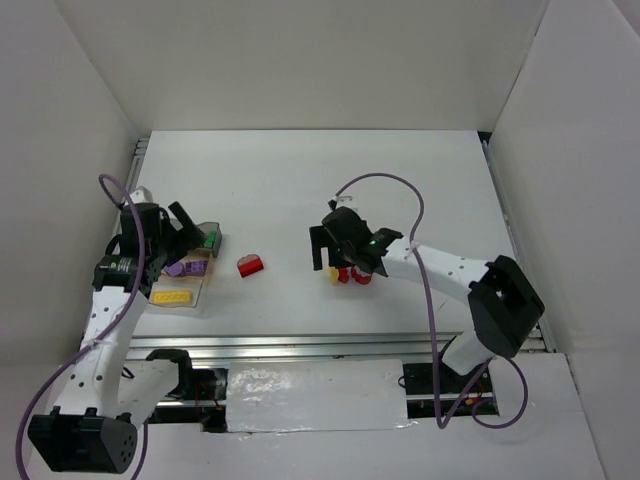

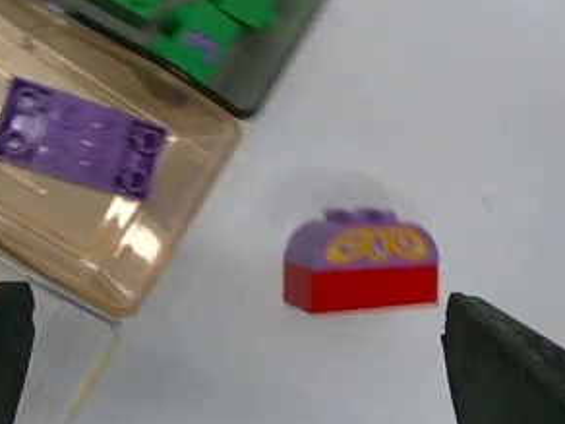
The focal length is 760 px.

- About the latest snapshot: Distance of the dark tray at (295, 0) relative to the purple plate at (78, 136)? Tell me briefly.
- Roughly 9.8 centimeters.
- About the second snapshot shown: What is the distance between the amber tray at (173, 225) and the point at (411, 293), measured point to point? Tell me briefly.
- Around 12.5 centimeters.
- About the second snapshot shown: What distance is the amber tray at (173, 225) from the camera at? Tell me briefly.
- Roughly 26.8 centimeters from the viewpoint.
